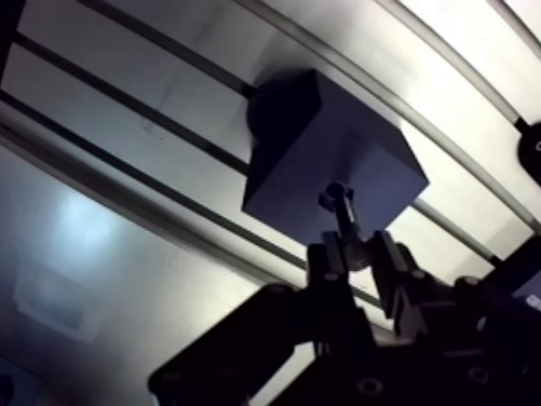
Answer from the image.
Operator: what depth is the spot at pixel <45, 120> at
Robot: 28.2 cm
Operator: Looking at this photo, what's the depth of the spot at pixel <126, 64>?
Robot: 25.3 cm
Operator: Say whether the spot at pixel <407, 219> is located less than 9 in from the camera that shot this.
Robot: no
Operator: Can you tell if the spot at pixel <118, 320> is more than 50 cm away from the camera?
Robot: no
